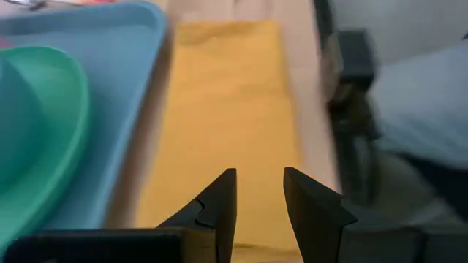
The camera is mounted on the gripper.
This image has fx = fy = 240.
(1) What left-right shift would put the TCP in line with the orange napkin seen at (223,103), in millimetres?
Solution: 22 millimeters left
